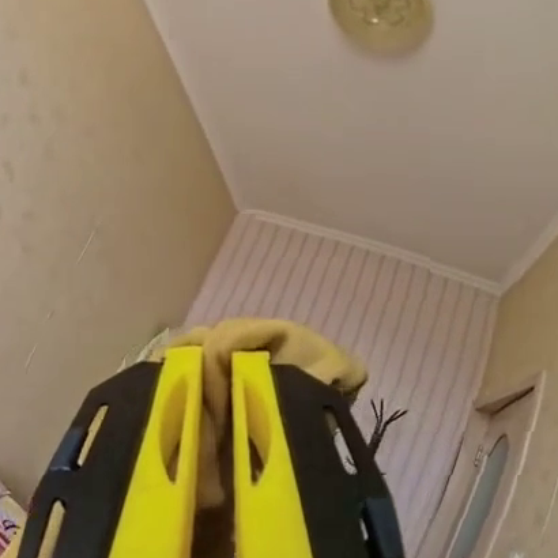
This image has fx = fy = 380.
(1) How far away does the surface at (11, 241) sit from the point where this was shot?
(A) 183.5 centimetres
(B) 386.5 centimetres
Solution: (A)
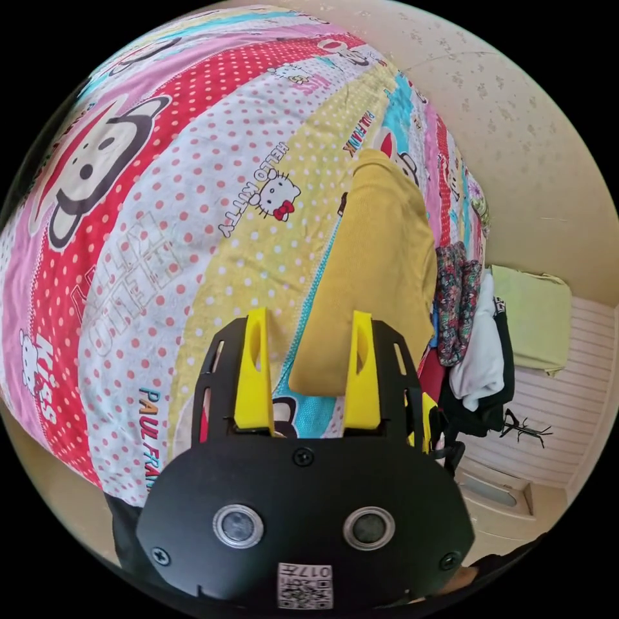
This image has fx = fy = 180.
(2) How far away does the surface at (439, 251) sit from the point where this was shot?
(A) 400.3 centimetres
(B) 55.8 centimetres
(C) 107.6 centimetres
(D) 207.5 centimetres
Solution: (B)
